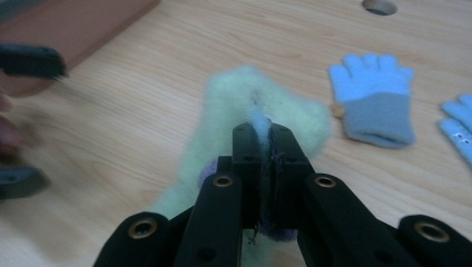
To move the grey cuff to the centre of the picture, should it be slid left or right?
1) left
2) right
1
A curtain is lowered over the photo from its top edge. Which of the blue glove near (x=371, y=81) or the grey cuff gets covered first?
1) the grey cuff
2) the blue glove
2
